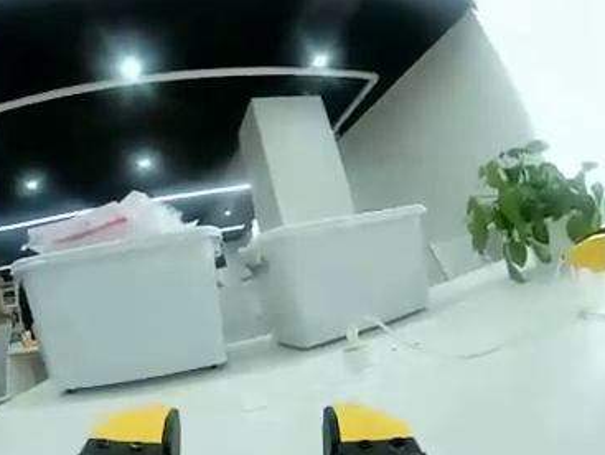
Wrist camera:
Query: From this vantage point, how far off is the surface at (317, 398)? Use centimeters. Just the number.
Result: 36.8
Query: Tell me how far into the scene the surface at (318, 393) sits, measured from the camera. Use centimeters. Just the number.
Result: 38.4
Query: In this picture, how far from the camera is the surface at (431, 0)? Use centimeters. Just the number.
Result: 241.9
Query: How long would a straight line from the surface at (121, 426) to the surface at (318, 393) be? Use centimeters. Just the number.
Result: 34.5
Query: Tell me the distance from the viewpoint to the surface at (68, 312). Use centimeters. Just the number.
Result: 52.4
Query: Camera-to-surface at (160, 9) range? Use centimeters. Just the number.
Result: 203.5
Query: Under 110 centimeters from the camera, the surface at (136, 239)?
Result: yes
